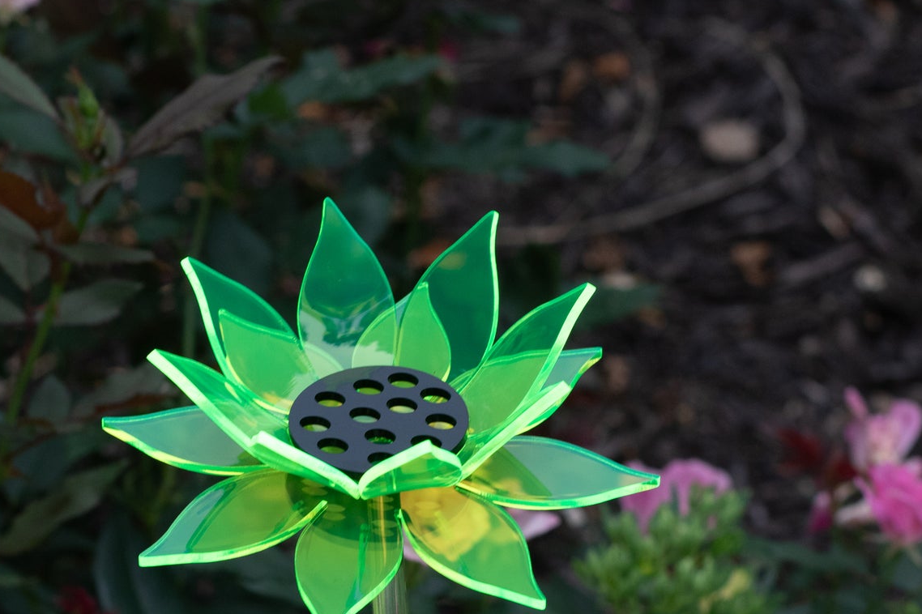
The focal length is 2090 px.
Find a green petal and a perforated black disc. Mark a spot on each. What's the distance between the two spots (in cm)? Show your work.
Green petal: at (552, 476), depth ≈ 70.2 cm
Perforated black disc: at (377, 416), depth ≈ 69.2 cm
Gap in the image plane ≈ 6.2 cm
Depth gap = 70.2 - 69.2 = 1.0 cm
Straight-line distance = √(gap in the image plane² + depth gap²) = √(6.2² + 1.0²) = 6.3 cm
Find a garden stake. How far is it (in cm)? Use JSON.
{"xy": [379, 463], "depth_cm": 66.0}
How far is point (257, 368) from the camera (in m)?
0.74
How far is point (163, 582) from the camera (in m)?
1.14
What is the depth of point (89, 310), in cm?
97.1
